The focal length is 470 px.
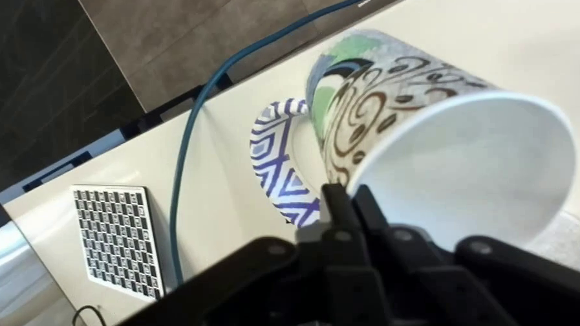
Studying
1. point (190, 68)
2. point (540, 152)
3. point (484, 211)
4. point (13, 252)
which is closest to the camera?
point (540, 152)

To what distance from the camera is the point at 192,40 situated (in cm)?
191.1

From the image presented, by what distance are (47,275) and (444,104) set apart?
1752 mm

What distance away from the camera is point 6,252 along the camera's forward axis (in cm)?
152.3

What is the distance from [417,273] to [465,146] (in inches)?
4.08

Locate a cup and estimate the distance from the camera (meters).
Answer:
(480,165), 0.198 meters

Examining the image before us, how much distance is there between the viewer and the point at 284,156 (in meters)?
0.49

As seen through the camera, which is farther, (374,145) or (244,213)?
(244,213)

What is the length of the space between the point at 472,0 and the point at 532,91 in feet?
0.23

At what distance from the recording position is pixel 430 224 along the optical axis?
212mm

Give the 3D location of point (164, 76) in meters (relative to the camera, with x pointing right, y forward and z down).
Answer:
(-0.582, 2.166, -0.404)

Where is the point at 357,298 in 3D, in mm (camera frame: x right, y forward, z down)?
(13, 96, 27)

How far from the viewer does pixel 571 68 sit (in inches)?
11.44

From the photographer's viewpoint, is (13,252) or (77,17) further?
(77,17)

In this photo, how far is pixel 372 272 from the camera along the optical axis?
10.5 centimetres

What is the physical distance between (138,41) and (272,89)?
190.4 cm

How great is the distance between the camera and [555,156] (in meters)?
0.18

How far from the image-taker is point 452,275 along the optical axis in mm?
105

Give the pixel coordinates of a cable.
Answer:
[208,88]

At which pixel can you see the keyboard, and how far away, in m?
[118,237], 0.869 m
